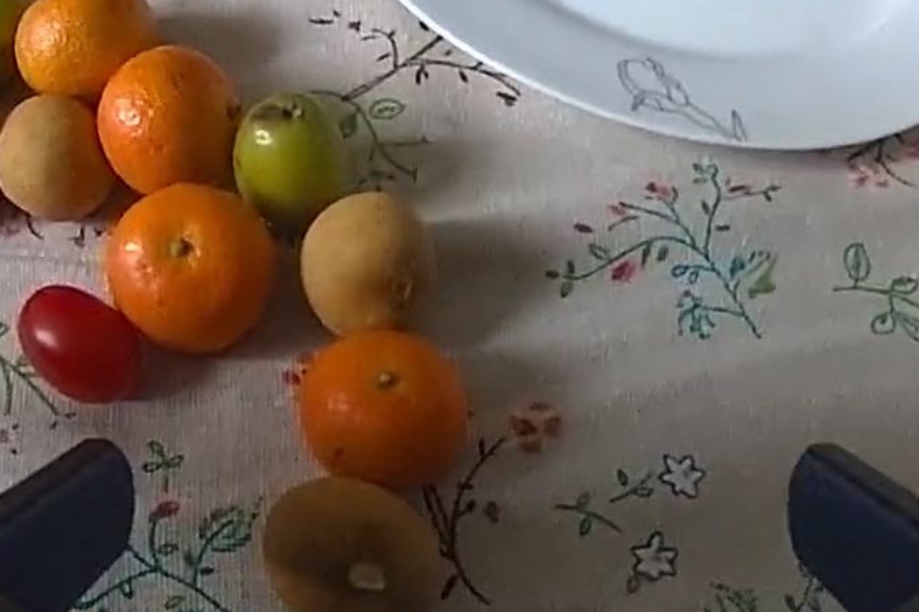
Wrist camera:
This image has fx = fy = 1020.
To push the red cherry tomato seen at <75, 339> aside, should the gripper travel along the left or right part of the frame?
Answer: Left
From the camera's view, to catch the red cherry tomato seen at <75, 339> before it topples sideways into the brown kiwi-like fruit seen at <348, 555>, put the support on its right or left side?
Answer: Right
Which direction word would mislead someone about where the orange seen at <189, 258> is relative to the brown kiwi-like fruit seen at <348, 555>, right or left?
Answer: Right
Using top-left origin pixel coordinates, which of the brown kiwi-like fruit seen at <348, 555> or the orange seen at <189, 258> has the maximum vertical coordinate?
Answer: The brown kiwi-like fruit
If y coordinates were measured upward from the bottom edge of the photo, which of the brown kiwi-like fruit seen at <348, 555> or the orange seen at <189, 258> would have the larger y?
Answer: The orange
